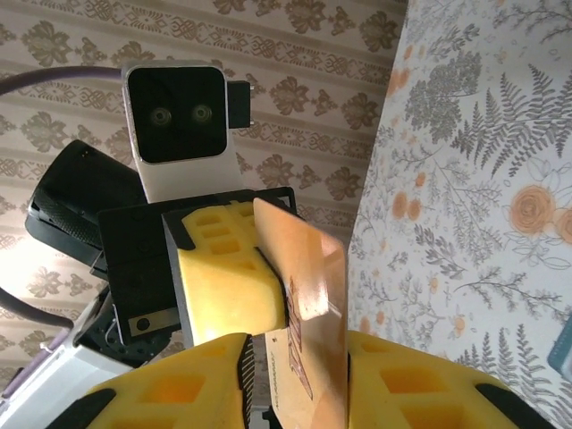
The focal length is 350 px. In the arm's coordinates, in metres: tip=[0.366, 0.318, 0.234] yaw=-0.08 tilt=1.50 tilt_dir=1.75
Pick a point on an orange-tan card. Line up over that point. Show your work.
Orange-tan card: at (307, 352)
Going straight down, the gripper lands at: (301, 348)
Offset right in the picture: about 0.001 m
Offset up in the picture: about -0.002 m
Picture right, in the arm's axes = (cos(yaw), sin(yaw)) = (cos(-0.08), sin(-0.08)) = (0.997, -0.080)
Picture up, in the arm's axes = (-sin(yaw), cos(yaw)) = (0.080, 0.997)
Move = offset right * picture right + offset up * picture up = 0.001 * (0.997, -0.080) + (-0.002) * (0.080, 0.997) = (0.001, -0.002) m
Target = tip + move = (0.366, 0.318) + (0.001, -0.002) = (0.367, 0.316) m
Length of the move = sqrt(0.001^2 + (-0.002)^2) = 0.002 m
Lined up already (within 0.02 m)? 0.002 < 0.02, so yes
